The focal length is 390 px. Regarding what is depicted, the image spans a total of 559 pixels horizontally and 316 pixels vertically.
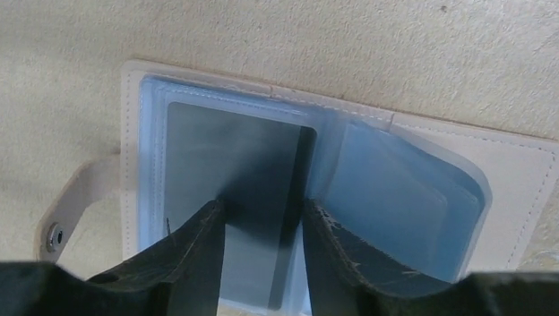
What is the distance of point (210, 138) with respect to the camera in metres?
0.145

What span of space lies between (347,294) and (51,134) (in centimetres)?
15.3

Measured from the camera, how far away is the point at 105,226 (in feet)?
0.600

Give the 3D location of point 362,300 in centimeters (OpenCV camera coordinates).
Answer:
(1.3, 2.2, 6.0)

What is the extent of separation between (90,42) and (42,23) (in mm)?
21

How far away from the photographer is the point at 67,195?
13.8 cm

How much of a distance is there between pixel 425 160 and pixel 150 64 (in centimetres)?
10.8

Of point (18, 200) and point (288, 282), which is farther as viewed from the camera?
point (18, 200)

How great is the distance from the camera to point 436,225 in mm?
147

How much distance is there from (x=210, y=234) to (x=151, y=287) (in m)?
0.043

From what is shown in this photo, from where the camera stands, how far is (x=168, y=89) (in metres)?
0.143

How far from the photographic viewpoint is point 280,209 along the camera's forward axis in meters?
0.150

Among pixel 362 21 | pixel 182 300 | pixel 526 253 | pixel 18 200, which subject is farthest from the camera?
pixel 18 200

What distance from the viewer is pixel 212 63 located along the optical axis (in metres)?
0.141

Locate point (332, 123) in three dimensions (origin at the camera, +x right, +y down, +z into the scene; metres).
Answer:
(0.019, -0.012, 0.139)

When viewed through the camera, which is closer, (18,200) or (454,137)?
(454,137)

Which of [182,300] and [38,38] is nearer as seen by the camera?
[182,300]

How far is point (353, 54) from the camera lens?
0.431ft

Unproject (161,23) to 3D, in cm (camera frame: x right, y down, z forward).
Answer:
(-4.3, -4.9, 13.9)

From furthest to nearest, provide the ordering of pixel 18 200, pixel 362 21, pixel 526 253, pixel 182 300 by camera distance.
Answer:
pixel 18 200, pixel 526 253, pixel 362 21, pixel 182 300

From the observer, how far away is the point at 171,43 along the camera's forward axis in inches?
5.56

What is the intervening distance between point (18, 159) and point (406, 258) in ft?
0.580

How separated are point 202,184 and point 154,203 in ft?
0.085
